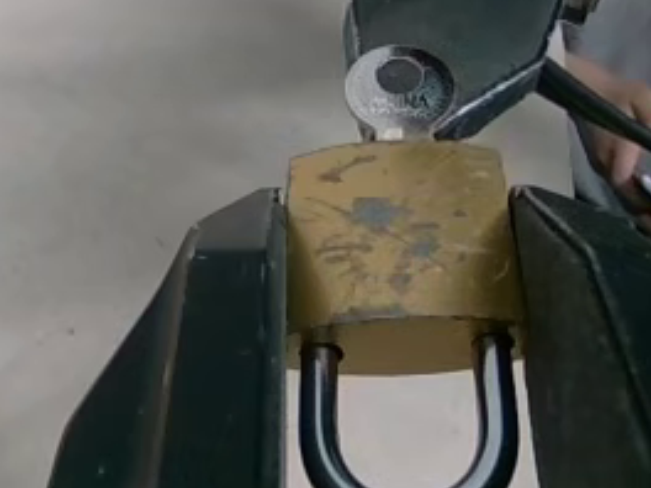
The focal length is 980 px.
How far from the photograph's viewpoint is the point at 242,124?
0.297 metres

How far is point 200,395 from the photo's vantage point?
67mm

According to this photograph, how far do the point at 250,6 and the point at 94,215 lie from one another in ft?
0.456

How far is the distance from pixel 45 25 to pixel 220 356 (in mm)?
230

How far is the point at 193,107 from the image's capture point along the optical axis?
0.945 feet

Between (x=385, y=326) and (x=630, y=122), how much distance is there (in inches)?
5.61

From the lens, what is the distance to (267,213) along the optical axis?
3.67 inches

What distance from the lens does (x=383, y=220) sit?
96 millimetres

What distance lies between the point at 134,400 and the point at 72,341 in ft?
0.479

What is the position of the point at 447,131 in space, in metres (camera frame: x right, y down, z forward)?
(0.015, -0.014, 0.117)

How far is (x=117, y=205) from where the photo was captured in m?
0.243

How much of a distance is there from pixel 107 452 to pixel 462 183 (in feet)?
0.157

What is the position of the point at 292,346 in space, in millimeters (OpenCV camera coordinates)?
(-3, 10, 96)

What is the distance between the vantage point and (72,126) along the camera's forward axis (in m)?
0.254

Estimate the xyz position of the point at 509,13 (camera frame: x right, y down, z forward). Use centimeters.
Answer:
(2.6, -3.3, 13.9)

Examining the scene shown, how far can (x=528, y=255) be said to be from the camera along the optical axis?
9.4cm

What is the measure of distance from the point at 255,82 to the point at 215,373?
25.5cm

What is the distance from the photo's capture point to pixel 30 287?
0.213m
